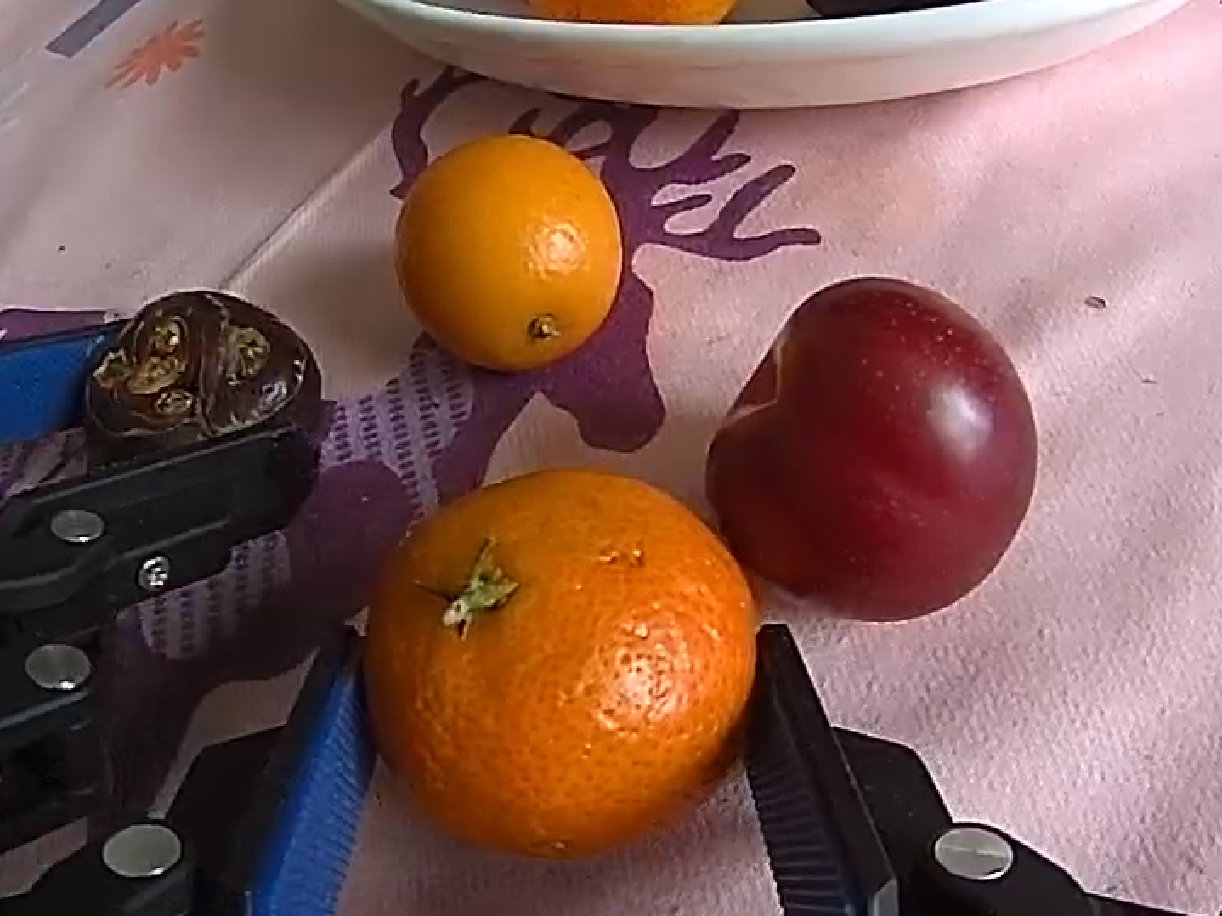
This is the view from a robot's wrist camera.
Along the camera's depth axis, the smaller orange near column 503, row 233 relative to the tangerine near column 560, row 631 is farther.
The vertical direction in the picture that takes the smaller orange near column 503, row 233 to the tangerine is down.
